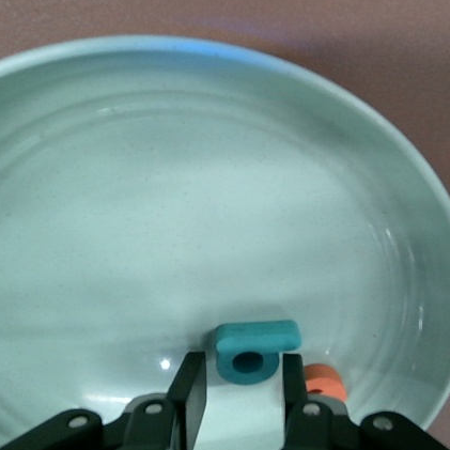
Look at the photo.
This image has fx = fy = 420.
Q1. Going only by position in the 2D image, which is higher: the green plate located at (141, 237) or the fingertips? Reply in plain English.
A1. In the 2D image, the green plate located at (141, 237) appears higher than the fingertips.

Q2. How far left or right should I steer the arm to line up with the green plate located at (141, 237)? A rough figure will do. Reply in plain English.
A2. Laterally, the green plate located at (141, 237) lies away from the gripper tips by 3 centimeters to the left.

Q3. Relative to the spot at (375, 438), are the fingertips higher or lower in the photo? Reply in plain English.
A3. The fingertips are higher in the photo.

